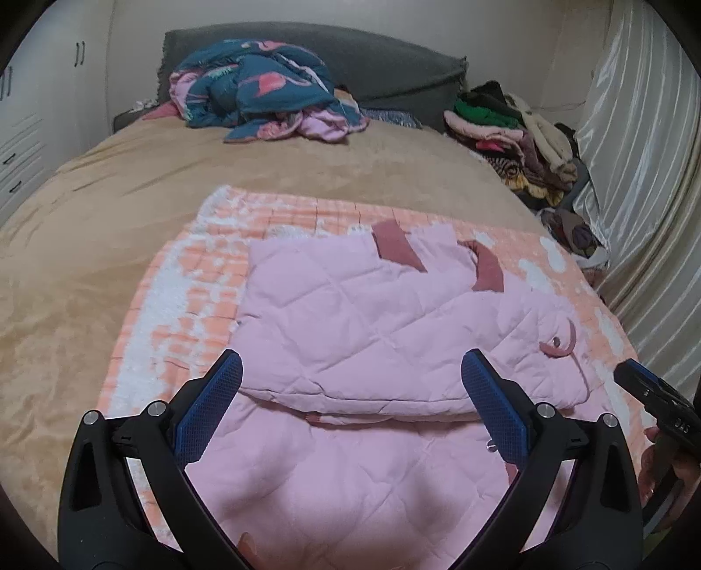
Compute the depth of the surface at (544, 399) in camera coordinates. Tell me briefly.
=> From the viewpoint of this photo, the surface at (544, 399) is 9in away.
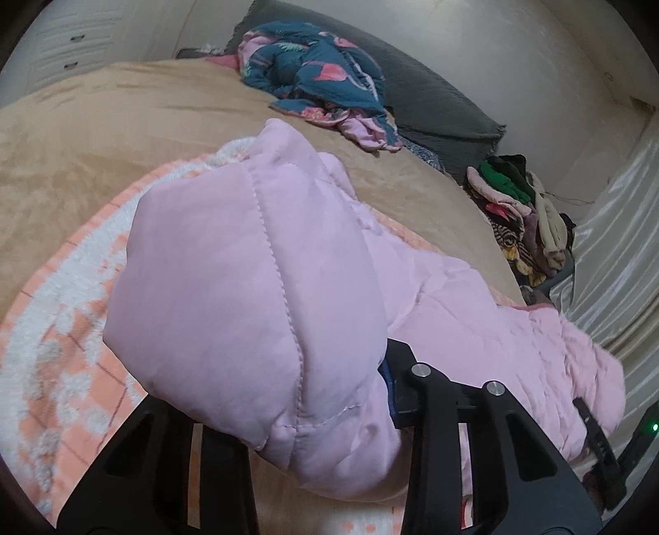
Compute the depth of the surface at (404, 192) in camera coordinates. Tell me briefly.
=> From the viewpoint of this photo, the surface at (404, 192) is 29in away.
